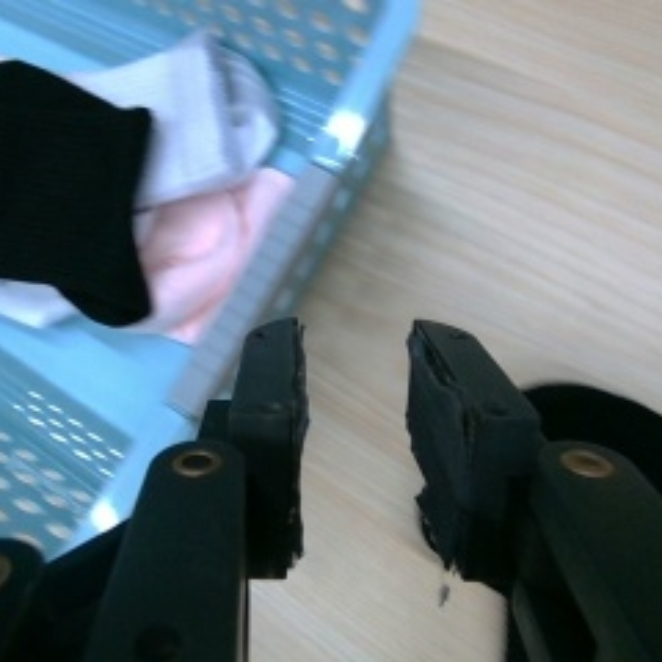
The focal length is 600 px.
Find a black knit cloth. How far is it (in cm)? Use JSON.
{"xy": [17, 153], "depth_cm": 25.2}
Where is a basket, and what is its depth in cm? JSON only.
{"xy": [9, 420], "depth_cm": 25.9}
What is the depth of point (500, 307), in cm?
23.3
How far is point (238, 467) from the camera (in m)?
0.070
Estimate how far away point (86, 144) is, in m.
0.243
